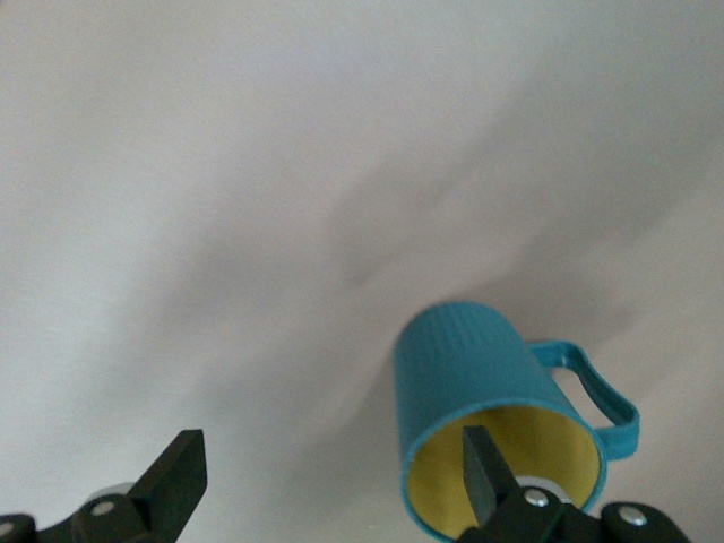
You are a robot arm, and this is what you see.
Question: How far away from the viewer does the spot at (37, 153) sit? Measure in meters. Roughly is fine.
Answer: 0.21 meters

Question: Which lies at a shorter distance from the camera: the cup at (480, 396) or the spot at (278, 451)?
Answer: The cup at (480, 396)

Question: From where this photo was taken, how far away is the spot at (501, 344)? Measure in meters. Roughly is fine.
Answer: 0.21 meters

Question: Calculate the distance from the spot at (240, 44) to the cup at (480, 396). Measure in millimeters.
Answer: 185 millimeters

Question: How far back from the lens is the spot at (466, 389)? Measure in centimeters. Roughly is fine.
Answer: 18 centimeters

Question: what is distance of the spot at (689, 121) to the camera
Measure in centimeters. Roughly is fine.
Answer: 21 centimeters

